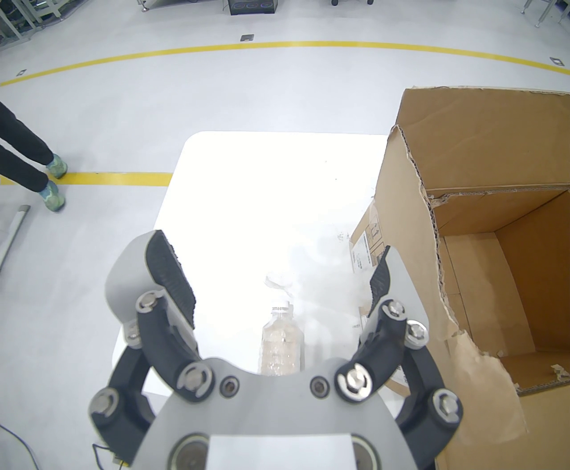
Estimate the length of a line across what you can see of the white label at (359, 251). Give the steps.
True span ≈ 4.9 cm
Opposite edges: (357, 240), (363, 269)
Span in pixels = sqrt((363 - 357)^2 + (269 - 240)^2) = 30 px
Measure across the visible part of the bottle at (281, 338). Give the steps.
True span ≈ 6.7 cm
Opposite edges: (262, 337), (303, 340)
Span in pixels = sqrt((303 - 262)^2 + (340 - 337)^2) = 41 px
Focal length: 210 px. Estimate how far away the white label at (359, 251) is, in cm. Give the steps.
Depth = focal length * true span / span in pixels = 210 * 4.9 / 30 = 34.3 cm
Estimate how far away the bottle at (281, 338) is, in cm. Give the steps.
Depth = focal length * true span / span in pixels = 210 * 6.7 / 41 = 34.3 cm
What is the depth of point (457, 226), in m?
0.36
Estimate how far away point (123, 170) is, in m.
1.32
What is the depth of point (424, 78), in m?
1.53
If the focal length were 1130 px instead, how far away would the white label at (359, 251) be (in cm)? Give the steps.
Depth = focal length * true span / span in pixels = 1130 * 4.9 / 30 = 184.6 cm
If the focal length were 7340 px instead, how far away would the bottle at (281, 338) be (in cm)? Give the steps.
Depth = focal length * true span / span in pixels = 7340 * 6.7 / 41 = 1199.5 cm
